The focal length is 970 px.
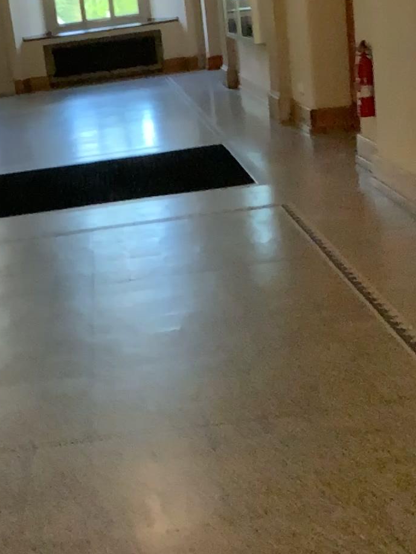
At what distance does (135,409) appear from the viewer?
3449 mm

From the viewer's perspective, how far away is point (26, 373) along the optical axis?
386 centimetres

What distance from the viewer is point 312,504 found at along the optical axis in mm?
2730

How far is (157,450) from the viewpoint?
313 cm

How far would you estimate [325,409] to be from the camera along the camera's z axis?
3.30m

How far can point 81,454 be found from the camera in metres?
3.15
